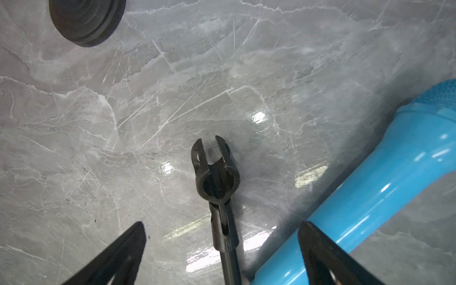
how do i move the hand so it points straight at the blue microphone, left/right and up/down
In metres, please. No need to be exact. Approximately 0.13 m right and 0.03 m up.
Looking down the gripper's axis, how far ahead of the tips is the blue microphone? In metres, please. No need to be exact. 0.03 m more.
